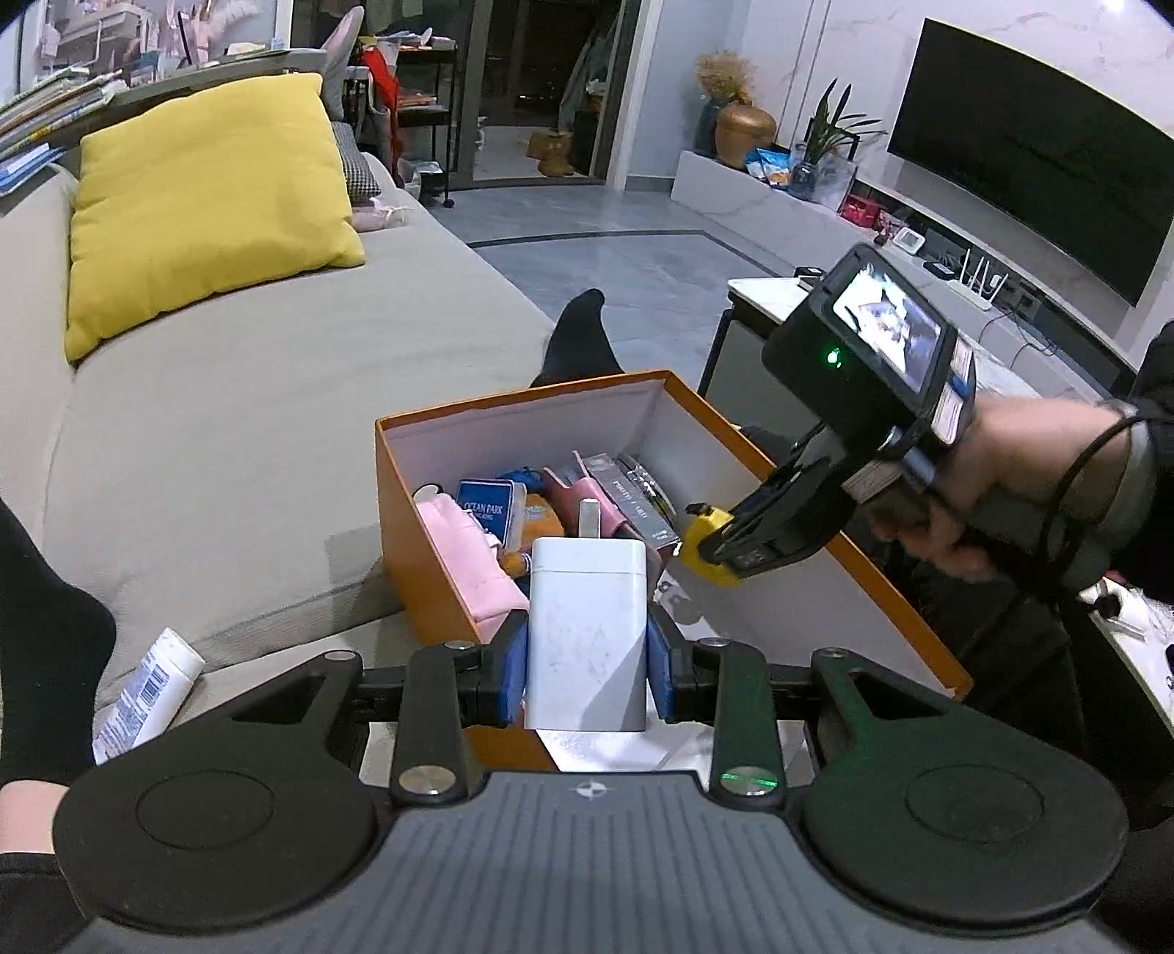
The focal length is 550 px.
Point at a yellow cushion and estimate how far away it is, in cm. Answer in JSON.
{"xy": [197, 205], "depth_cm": 51.0}
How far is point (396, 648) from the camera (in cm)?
31.6
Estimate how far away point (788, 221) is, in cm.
204.6
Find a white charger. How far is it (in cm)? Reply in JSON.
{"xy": [587, 630], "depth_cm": 13.6}
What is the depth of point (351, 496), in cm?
37.8
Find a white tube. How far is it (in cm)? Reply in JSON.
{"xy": [144, 694], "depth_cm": 22.4}
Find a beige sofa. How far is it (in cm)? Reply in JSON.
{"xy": [243, 410], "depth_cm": 42.1}
